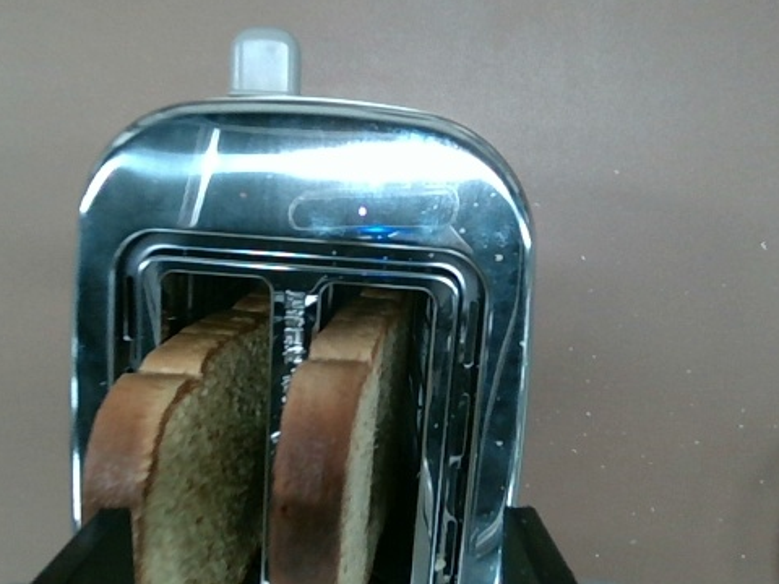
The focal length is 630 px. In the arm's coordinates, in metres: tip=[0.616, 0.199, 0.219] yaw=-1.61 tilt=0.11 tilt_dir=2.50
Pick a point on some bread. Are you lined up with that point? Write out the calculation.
Bread: pixel (330, 490)
Where the gripper would land: (319, 520)
Gap right in the image ~ 0.004 m
Gap up in the image ~ 0.008 m
Image right, in the arm's axes = (cos(yaw), sin(yaw)) = (cos(-1.61), sin(-1.61)) = (-0.039, -0.999)
Image up, in the arm's axes = (-sin(yaw), cos(yaw)) = (0.999, -0.039)
Move = gap right * image right + gap up * image up = 0.004 * (-0.039, -0.999) + 0.008 * (0.999, -0.039) = (0.008, -0.004) m
New position = tip + move = (0.616, 0.199) + (0.008, -0.004) = (0.624, 0.195) m
Distance to move = sqrt(0.008**2 + (-0.004)**2) = 0.009 m
Lined up (within 0.02 m)? 0.009 < 0.02, so yes
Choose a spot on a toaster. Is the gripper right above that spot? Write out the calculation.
Toaster: pixel (309, 201)
Where the gripper would land: (319, 520)
Gap right in the image ~ -0.006 m
Gap up in the image ~ 0.080 m
Image right, in the arm's axes = (cos(yaw), sin(yaw)) = (cos(-1.61), sin(-1.61)) = (-0.039, -0.999)
Image up, in the arm's axes = (-sin(yaw), cos(yaw)) = (0.999, -0.039)
Move = gap right * image right + gap up * image up = -0.006 * (-0.039, -0.999) + 0.080 * (0.999, -0.039) = (0.080, 0.003) m
New position = tip + move = (0.616, 0.199) + (0.080, 0.003) = (0.696, 0.202) m
Distance to move = sqrt(0.080**2 + 0.003**2) = 0.080 m
Lined up (within 0.02 m)? 0.080 >= 0.02, so no
